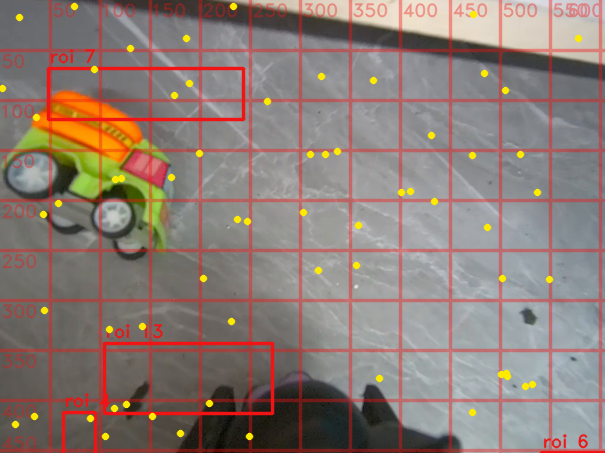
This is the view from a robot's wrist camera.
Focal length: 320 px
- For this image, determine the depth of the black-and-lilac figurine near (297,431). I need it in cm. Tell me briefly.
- Approximately 6.6cm.
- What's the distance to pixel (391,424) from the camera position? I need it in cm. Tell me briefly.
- That's 7.4cm.
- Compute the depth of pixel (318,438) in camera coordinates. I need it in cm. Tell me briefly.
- 6.5cm.
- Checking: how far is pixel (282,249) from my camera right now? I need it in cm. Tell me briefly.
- Roughly 13.0cm.
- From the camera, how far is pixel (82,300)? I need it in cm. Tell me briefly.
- That's 10.7cm.
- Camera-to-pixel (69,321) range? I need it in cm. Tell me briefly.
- Depth: 10.5cm.
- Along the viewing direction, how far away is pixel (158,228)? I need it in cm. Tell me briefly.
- About 9.5cm from the camera.
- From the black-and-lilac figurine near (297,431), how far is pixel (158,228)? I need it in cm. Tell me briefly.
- Just about 6.3cm.
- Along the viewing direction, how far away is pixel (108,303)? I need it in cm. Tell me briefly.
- Roughly 10.9cm from the viewpoint.
